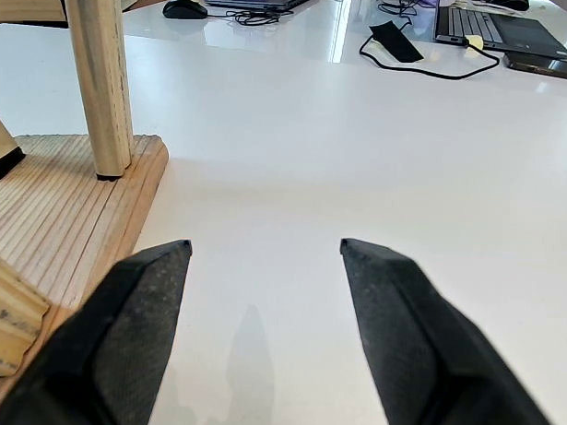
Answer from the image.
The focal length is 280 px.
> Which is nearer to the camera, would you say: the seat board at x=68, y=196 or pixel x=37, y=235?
Pretty sure it's pixel x=37, y=235.
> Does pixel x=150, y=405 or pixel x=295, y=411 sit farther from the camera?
Pixel x=295, y=411.
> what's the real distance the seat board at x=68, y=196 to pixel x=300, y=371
Close to 20 cm.
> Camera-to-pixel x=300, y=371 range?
I'd say 14 cm.
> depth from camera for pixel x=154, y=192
23 cm or so.
